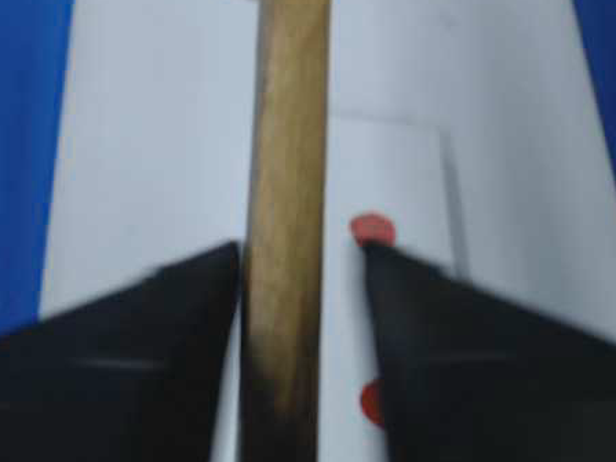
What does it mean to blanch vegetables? Boil briefly, then chill in ice water
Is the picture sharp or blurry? Quite blurry
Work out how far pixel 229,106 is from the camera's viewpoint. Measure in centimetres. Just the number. 35.0
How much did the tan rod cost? Can't tell from the photo
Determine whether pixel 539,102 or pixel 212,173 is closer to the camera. pixel 212,173
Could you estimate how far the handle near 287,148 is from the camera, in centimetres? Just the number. 13.2
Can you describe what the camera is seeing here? A long tan rod runs from the top of the view down between two dark, out-of-focus gripper fingers. Behind it are pale, flat surfaces with a couple of red spots, and there is blue along the sides.
